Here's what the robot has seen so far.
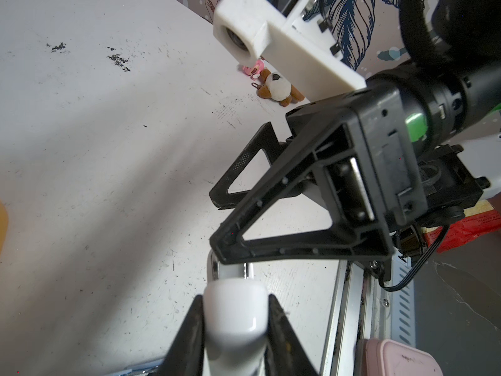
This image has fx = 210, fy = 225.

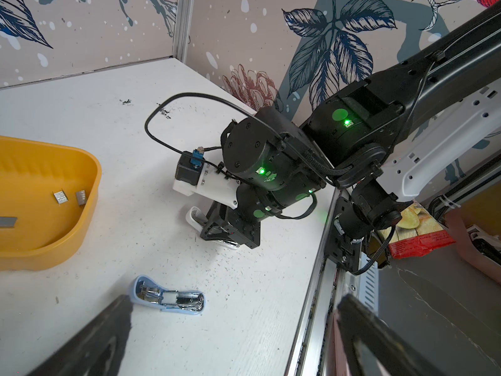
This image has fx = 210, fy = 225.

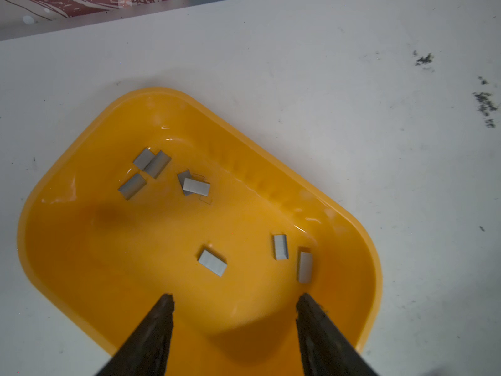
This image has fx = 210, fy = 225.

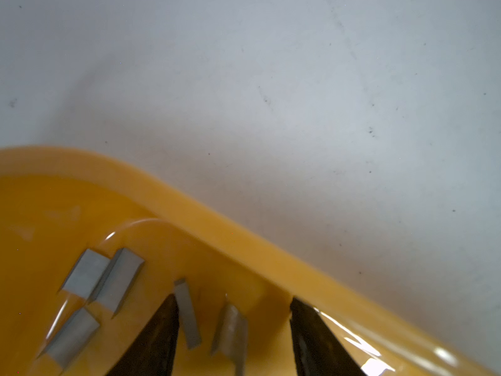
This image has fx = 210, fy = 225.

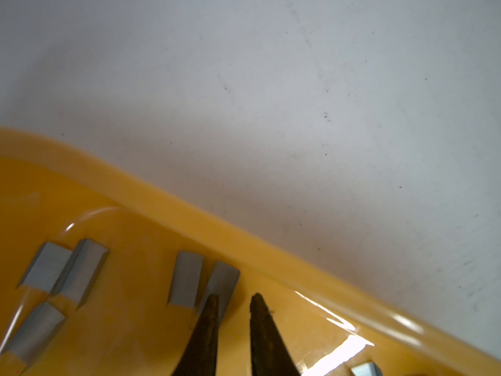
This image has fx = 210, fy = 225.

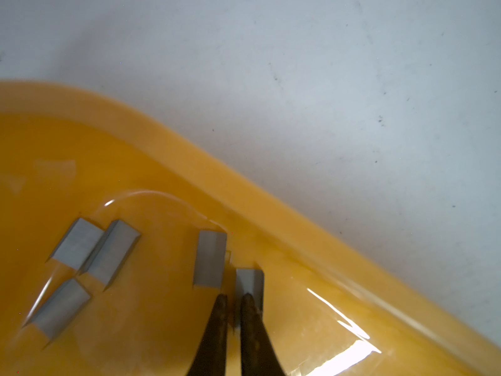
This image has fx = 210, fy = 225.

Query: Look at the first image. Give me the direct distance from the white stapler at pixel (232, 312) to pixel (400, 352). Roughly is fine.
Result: 0.30 m
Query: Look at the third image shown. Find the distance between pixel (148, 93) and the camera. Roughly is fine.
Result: 0.16 m
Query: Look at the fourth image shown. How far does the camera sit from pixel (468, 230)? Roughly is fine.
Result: 0.11 m
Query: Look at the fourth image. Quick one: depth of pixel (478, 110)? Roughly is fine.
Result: 0.12 m
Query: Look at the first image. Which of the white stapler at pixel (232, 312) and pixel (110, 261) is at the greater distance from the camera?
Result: pixel (110, 261)
